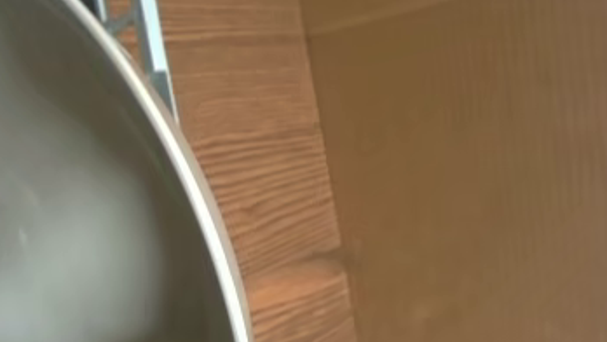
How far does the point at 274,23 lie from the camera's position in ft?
1.704

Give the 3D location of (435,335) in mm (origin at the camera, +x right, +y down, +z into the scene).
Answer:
(118, 149, 521)

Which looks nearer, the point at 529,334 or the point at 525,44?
the point at 525,44

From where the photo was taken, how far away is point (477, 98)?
46.4 cm

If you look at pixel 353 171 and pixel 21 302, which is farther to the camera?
pixel 353 171

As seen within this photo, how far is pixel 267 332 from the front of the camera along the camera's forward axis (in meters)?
0.479

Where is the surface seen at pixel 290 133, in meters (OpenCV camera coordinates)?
(-0.013, -0.034, 0.524)

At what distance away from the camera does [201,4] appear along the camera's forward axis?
1.489 ft

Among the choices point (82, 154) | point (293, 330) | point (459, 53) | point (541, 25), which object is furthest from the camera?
point (293, 330)

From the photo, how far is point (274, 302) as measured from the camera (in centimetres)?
48.8

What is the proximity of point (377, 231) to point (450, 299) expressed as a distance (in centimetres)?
8.8

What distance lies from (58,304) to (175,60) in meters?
0.324

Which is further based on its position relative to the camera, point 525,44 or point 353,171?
point 353,171

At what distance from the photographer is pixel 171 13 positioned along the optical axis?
429 millimetres

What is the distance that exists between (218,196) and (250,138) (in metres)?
0.062

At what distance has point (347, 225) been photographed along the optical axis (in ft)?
1.837

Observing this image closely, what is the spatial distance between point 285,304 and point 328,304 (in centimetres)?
6.4

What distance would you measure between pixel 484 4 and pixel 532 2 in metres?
0.035

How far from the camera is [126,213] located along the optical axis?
11.9 centimetres

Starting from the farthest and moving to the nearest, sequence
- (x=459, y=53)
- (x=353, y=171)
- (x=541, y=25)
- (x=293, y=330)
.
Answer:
(x=353, y=171)
(x=293, y=330)
(x=459, y=53)
(x=541, y=25)

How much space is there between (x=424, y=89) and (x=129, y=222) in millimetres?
402

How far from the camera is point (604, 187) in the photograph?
1.382 ft

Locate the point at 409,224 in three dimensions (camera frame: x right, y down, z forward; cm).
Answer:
(9.4, 4.8, 51.9)
